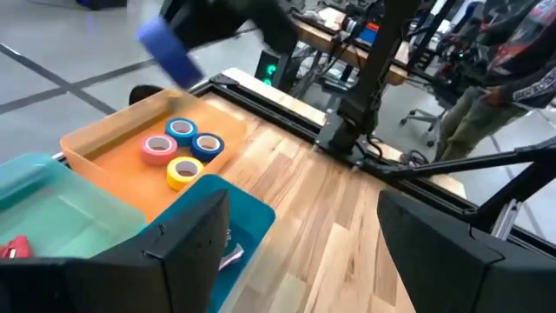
Distance, point (394, 24) to point (97, 193)?
[A] 43.4 inches [B] 4.8 inches [C] 10.1 inches [D] 20.9 inches
[D]
Estimate depth: point (394, 24).
[A] 18.9 inches [B] 33.2 inches [C] 10.8 inches
[A]
Determine the distance from point (69, 107) to point (265, 192).
[A] 37.2 inches [B] 69.8 inches [C] 10.6 inches [D] 19.8 inches
[B]
What depth would a depth sensor at the camera report for point (14, 186)?
[A] 14.0 inches [B] 34.8 inches [C] 22.1 inches
[A]
how much deeper in the frame is point (36, 256) than point (481, 235)
[A] 3.0 inches [B] 5.6 inches [C] 10.4 inches [D] 1.6 inches
[C]
Please tell me the depth of point (69, 107) as seen from the camera.
[A] 290.5 inches [B] 178.6 inches [C] 109.8 inches [D] 67.5 inches
[D]
Does point (97, 193) lie farther from the camera than point (265, 192)?
[A] No [B] Yes
[A]
